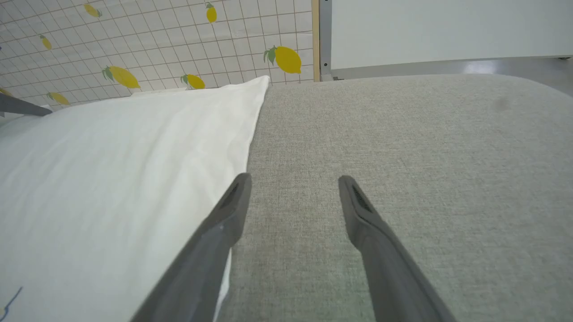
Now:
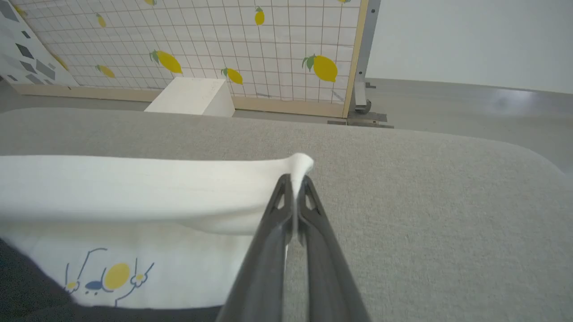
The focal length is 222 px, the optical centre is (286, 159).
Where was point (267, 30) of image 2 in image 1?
[221, 27]
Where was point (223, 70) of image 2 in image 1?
[182, 78]
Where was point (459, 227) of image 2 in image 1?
[463, 142]
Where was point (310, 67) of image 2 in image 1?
[272, 60]
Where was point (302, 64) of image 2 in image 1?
[264, 58]
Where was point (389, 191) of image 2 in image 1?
[368, 120]
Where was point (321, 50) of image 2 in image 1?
[281, 40]
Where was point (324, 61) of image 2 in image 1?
[286, 52]
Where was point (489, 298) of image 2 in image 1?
[532, 211]
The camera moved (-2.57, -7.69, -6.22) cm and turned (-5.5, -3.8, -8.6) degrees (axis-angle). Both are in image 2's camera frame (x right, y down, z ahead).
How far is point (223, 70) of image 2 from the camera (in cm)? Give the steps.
Same point in image 1: (182, 78)
Lens distortion: small
With the camera's turn undone = (182, 78) rotated by (5.5, 3.8, 8.6) degrees = (210, 41)
Parallax in y = 41 - 70 = -29 px
Pixels from centre = 41 - 159 = -118 px
Depth = (focal length * move down - pixels from centre * move ahead) / parallax = (222 * (-7.69) - (-118) * (-6.22)) / (-29) = (-1707.18 - 733.96) / (-29) = -2441.14 / (-29) = 84.2 cm
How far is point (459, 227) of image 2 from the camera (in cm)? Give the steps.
Same point in image 1: (463, 142)
Lens distortion: small
With the camera's turn undone = (463, 142) rotated by (5.5, 3.8, 8.6) degrees = (492, 149)
Parallax in y = 149 - 227 = -78 px
Pixels from centre = 149 - 159 = -10 px
Depth = (focal length * move down - pixels from centre * move ahead) / parallax = (222 * (-7.69) - (-10) * (-6.22)) / (-78) = (-1707.18 - 62.2) / (-78) = -1769.38 / (-78) = 22.7 cm
